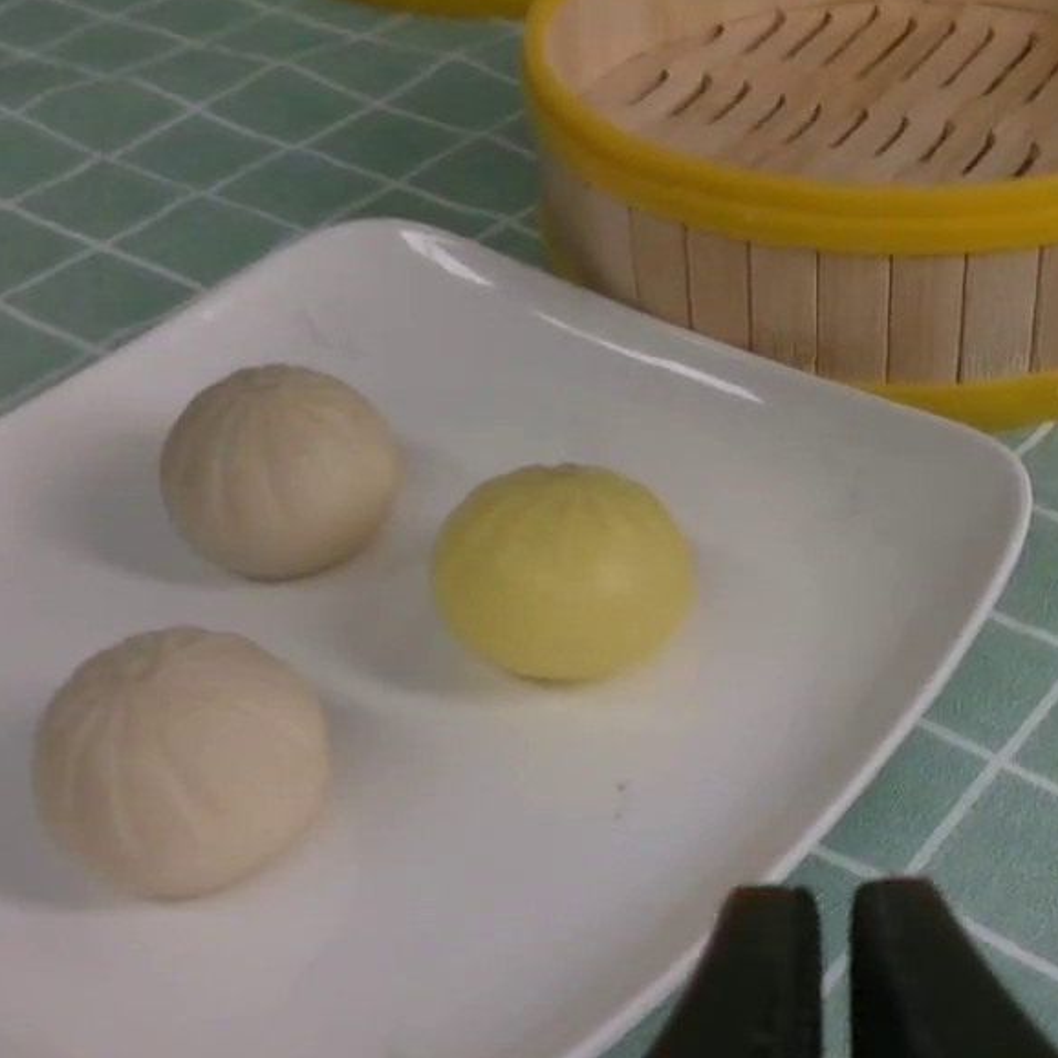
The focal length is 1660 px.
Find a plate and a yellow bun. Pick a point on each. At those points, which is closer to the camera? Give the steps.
Plate: at (293, 1035), depth ≈ 29.5 cm
Yellow bun: at (561, 568), depth ≈ 33.6 cm
Comparison: 29.5 < 33.6
Closer: plate
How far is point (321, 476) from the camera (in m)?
0.38
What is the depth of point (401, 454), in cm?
42.8
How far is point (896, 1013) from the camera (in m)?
0.10
